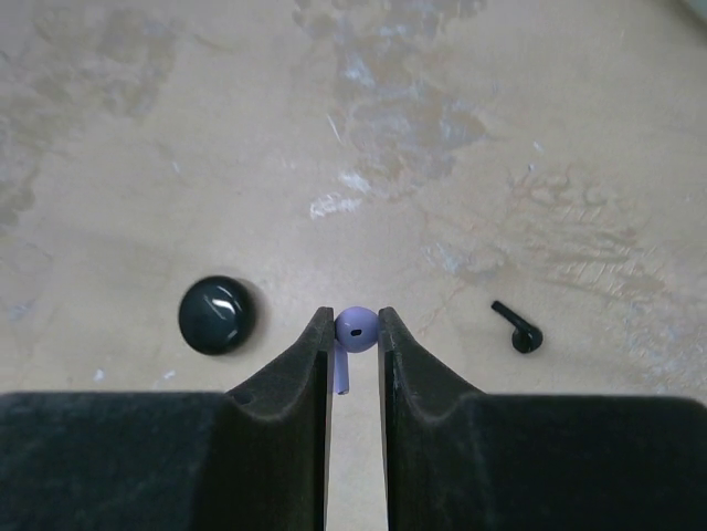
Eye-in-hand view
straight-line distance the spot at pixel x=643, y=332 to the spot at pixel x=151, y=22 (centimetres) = 38.5
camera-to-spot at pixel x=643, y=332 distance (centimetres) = 22.5
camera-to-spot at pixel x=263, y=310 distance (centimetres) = 27.2
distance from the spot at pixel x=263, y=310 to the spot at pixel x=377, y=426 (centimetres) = 9.8
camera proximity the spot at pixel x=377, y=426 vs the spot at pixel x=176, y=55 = spot at pixel x=377, y=426
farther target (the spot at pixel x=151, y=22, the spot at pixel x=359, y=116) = spot at pixel x=151, y=22
